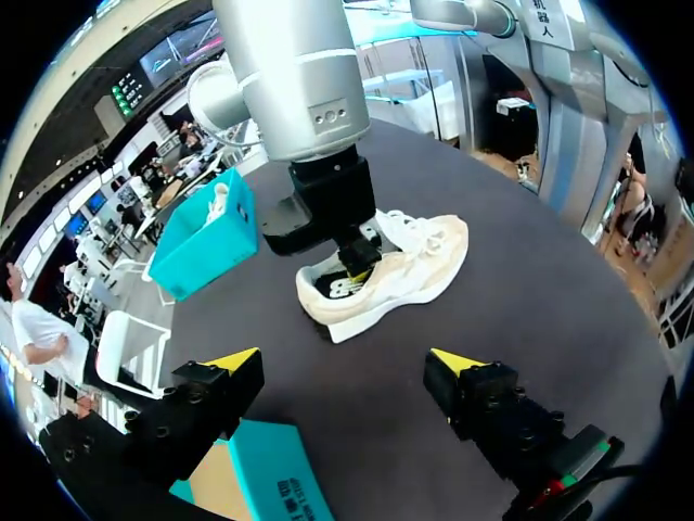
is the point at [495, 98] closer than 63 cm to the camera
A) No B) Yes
A
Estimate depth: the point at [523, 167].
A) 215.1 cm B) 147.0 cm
B
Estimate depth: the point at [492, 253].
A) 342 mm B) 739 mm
A
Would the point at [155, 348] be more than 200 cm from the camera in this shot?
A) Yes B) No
B
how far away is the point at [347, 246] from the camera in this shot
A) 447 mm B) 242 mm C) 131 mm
B
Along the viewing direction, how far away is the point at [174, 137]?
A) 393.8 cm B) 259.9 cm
A
